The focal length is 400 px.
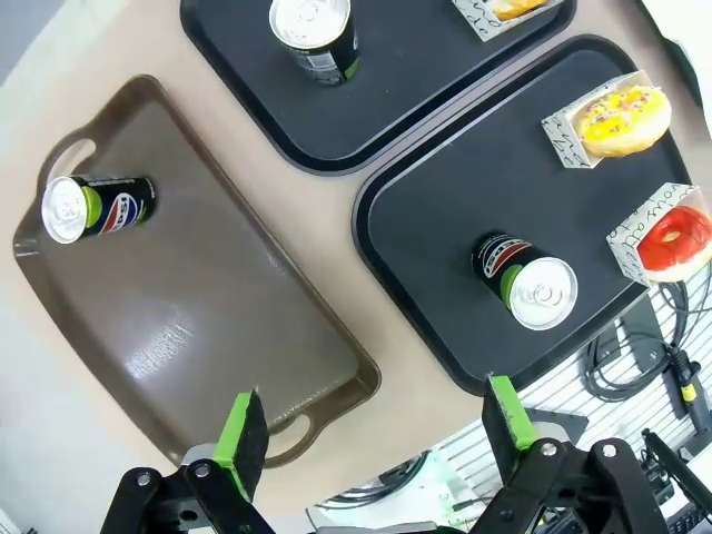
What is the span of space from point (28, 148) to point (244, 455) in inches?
18.81

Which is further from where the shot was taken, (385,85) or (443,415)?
(443,415)

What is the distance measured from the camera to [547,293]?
262mm

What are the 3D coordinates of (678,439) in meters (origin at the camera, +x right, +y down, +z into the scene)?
(0.679, 0.329, 0.635)

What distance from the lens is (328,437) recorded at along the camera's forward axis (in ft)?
1.424

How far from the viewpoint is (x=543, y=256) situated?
0.258 m

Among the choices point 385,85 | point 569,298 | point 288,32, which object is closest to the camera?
point 288,32

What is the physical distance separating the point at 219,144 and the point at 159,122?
0.226 ft

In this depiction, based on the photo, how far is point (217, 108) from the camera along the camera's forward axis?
33.3 cm

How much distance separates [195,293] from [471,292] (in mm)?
274

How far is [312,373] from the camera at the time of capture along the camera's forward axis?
1.331 feet

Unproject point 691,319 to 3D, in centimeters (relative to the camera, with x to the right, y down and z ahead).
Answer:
(58.6, 5.7, 55.0)

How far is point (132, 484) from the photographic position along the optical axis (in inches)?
3.19

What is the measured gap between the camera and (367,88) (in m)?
0.326

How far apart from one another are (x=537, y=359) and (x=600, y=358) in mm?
237

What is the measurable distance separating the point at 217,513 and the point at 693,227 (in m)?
0.416

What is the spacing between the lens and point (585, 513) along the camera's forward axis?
0.083m

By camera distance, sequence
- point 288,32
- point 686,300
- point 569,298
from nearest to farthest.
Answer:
1. point 288,32
2. point 569,298
3. point 686,300

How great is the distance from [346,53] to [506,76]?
16.1 cm

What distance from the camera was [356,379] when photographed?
0.404 metres

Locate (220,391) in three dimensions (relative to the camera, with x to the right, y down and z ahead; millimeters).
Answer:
(-158, 114, 415)

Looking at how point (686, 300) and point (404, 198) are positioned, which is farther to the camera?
point (686, 300)
